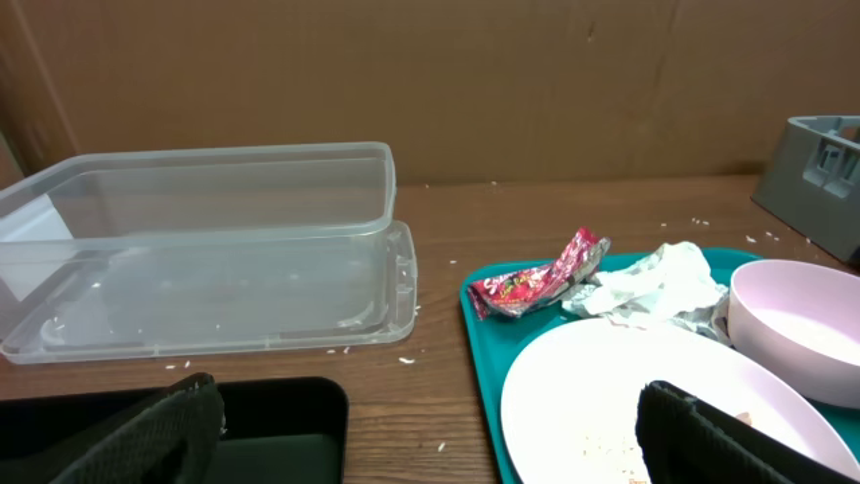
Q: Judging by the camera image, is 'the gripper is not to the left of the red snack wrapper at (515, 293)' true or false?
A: false
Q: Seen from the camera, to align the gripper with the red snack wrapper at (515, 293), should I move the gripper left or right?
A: right
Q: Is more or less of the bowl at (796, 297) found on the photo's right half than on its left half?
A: more
